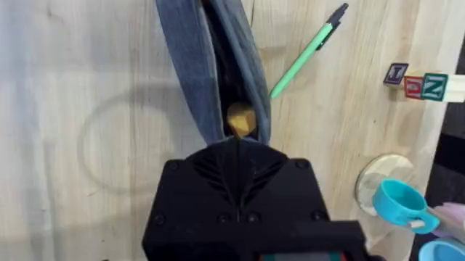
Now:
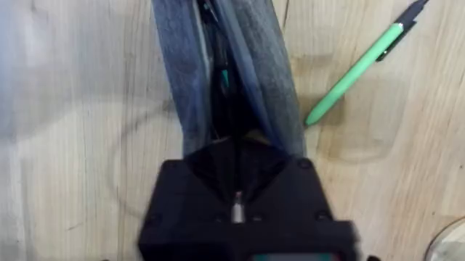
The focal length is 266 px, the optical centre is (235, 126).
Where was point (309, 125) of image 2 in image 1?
[273, 98]
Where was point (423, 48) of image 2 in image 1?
[346, 40]
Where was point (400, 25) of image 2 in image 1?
[330, 24]
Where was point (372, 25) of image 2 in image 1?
[312, 24]
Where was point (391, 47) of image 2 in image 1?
[325, 40]
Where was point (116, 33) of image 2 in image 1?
[122, 34]
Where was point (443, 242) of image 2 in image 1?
[366, 174]
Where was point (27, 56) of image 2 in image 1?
[45, 54]
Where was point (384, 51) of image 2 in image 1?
[321, 42]
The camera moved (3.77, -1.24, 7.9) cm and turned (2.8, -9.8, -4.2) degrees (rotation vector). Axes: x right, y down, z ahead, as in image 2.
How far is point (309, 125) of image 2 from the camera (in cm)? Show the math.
Match in image 1: (273, 98)
Lens distortion: small
Corrected for the turn = (273, 98) rotated by (-2.8, 9.8, 4.2) degrees = (322, 115)
Shift in x = 322 − 309 = 13 px
Pixels from centre = 322 − 235 = 87 px
Depth = (focal length × move right − pixels from centre × move ahead) / shift = (266 × 3.77 − 87 × 7.9) / 13 = (1002.82 − 687.3) / 13 = 315.52 / 13 = 24.3 cm
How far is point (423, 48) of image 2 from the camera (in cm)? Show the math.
Match in image 1: (346, 40)
Lens distortion: small
Corrected for the turn = (346, 40) rotated by (-2.8, 9.8, 4.2) degrees = (408, 57)
Shift in x = 408 − 423 = -15 px
Pixels from centre = 408 − 235 = 173 px
Depth = (focal length × move right − pixels from centre × move ahead) / shift = (266 × 3.77 − 173 × 7.9) / (-15) = (1002.82 − 1366.7) / (-15) = -363.88 / (-15) = 24.3 cm
